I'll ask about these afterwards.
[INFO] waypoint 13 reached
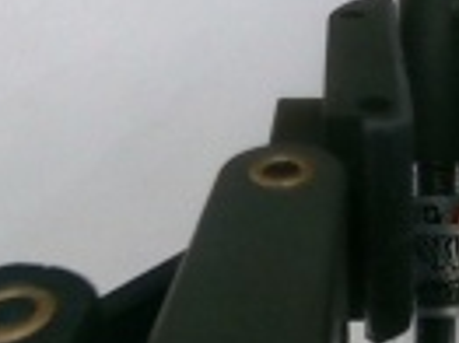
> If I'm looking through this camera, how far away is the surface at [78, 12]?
The range from the camera to the surface at [78, 12] is 35.7 cm.
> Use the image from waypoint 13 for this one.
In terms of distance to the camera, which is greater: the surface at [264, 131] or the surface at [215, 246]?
Between the surface at [264, 131] and the surface at [215, 246], the one lying at greater depth is the surface at [264, 131].
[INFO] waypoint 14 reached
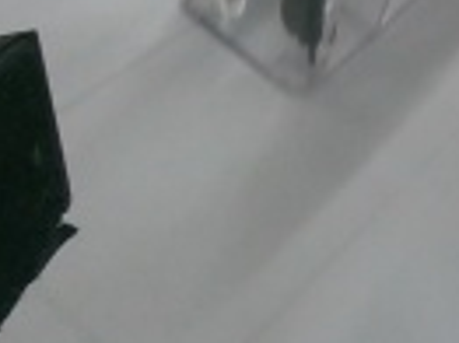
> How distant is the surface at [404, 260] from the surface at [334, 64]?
The distance of the surface at [334, 64] from the surface at [404, 260] is about 7.4 cm.
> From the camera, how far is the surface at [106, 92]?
From the lens, the surface at [106, 92] is about 25.3 cm away.
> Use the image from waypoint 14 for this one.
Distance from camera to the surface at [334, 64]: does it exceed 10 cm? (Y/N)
Y.
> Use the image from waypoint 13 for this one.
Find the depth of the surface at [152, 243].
The surface at [152, 243] lies at roughly 28.7 cm from the camera.
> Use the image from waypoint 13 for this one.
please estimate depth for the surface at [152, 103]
The scene depth at the surface at [152, 103] is 32.6 cm.
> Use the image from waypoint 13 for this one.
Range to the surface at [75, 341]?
From where the picture was taken, the surface at [75, 341] is about 6.5 cm away.
